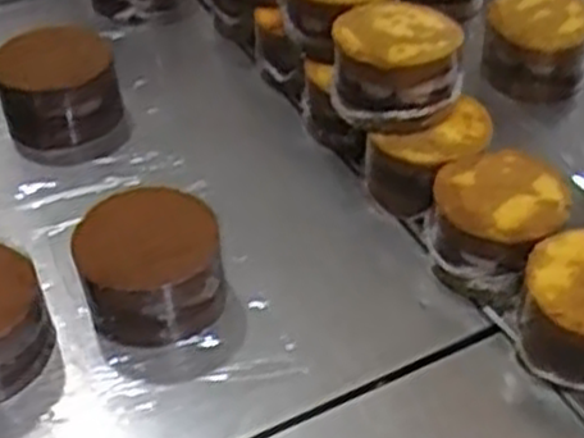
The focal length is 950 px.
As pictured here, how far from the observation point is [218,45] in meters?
0.926

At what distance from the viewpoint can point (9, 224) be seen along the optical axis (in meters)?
0.738

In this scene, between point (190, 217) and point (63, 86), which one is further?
point (63, 86)

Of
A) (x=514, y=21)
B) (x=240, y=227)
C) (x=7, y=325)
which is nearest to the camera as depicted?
(x=7, y=325)

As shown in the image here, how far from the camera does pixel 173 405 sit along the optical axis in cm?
61.7

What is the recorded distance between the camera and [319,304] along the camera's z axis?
680mm

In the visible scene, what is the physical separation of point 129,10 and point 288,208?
1.029 ft

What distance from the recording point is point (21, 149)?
807 millimetres

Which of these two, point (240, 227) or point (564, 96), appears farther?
point (564, 96)

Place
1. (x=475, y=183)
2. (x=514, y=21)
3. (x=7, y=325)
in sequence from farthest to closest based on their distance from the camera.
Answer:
(x=514, y=21)
(x=475, y=183)
(x=7, y=325)

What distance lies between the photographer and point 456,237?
66.0 centimetres

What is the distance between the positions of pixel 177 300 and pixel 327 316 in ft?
0.351

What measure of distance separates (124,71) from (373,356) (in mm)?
418

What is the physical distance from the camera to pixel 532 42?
82.1 centimetres

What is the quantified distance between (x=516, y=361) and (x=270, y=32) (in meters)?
0.372

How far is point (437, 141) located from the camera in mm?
705

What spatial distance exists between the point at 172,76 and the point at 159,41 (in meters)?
0.060

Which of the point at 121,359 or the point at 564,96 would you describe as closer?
the point at 121,359

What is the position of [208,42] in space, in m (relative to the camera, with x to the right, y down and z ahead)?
(-0.081, -0.172, 0.934)

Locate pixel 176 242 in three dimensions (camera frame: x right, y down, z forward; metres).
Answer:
(-0.076, 0.016, 0.632)

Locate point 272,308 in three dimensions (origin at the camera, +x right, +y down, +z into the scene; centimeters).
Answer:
(-1.4, 6.3, 67.7)

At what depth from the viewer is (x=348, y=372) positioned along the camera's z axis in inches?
24.73

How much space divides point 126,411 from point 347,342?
15.3 cm
